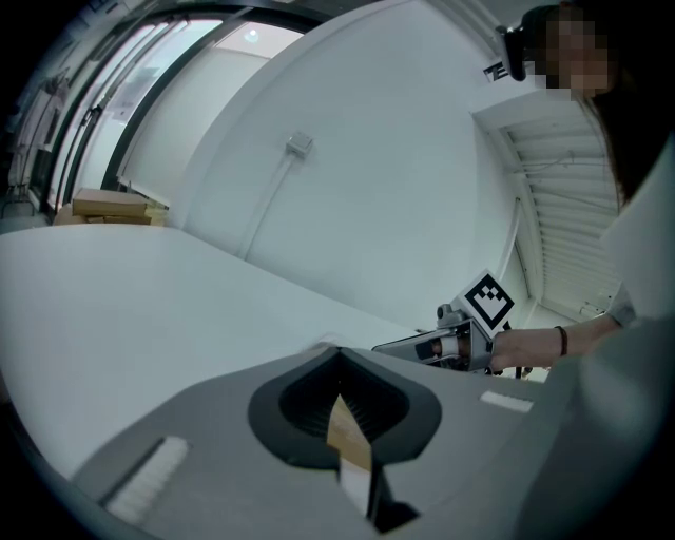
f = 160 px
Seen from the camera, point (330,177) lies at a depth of 0.61 m.
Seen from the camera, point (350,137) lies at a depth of 0.59 m.
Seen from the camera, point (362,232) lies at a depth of 0.70 m.
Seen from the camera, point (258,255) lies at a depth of 0.61 m.
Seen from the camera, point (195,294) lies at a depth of 0.43 m.
